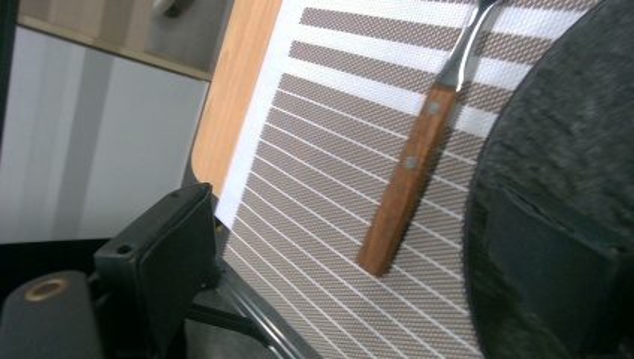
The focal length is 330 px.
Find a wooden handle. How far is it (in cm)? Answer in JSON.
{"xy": [396, 207], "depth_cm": 15.9}
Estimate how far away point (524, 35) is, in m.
0.138
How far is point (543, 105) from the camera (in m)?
0.114
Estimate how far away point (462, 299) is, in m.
0.148
